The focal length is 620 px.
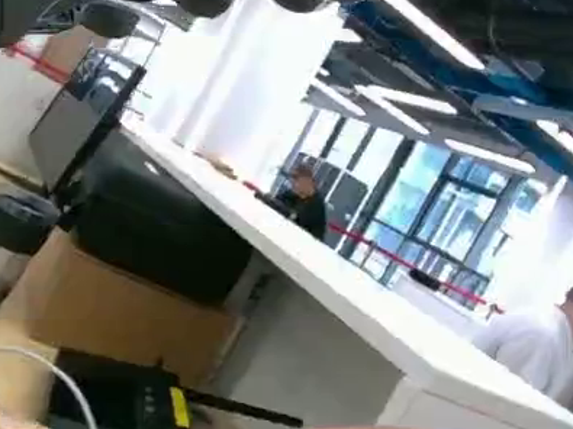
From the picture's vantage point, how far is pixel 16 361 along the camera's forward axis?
2.047 feet

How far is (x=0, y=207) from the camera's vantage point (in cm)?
64.1

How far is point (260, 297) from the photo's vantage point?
843 millimetres

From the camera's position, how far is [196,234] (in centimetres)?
71.7

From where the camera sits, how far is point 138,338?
2.378 ft

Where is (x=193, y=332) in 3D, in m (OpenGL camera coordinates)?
(-0.114, -0.142, -0.751)

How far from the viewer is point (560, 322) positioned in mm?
1816

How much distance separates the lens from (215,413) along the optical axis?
0.667 metres

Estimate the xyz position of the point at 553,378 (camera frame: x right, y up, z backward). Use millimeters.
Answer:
(693, -431, -1756)

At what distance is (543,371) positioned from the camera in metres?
1.750

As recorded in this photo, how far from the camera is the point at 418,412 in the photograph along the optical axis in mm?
393

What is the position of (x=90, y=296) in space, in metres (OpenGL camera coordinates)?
(-0.225, -0.094, -0.694)
